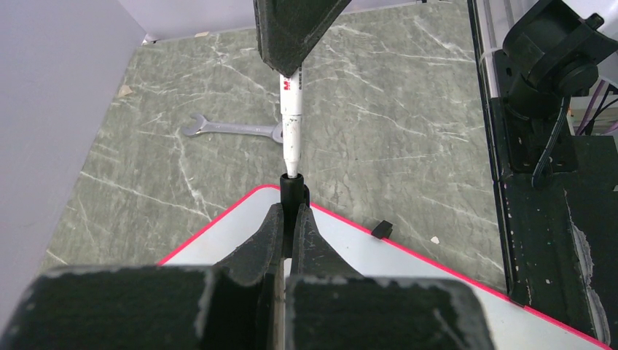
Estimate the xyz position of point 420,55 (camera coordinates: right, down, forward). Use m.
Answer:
(0.182, -0.199, 0.510)

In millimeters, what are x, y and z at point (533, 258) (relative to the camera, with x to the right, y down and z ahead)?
(253, 92, 350)

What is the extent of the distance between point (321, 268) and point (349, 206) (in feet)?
1.180

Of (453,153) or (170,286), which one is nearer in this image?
(170,286)

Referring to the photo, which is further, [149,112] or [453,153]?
[149,112]

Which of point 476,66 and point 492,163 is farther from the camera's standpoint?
point 476,66

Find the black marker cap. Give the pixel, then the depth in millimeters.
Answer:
(294, 191), 141 millimeters

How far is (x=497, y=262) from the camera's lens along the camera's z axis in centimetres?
35.9

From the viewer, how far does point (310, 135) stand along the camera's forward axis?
499 millimetres

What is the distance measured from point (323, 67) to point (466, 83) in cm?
23.2

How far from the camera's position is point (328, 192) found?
0.449 metres

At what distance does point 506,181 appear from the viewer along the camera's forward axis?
0.392 metres

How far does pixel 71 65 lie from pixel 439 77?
0.663 m

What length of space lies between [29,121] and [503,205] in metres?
0.732

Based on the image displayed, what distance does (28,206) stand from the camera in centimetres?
51.8

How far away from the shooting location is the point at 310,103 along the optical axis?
0.525m

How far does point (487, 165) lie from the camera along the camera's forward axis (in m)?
0.408

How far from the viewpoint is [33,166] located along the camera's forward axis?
20.74 inches
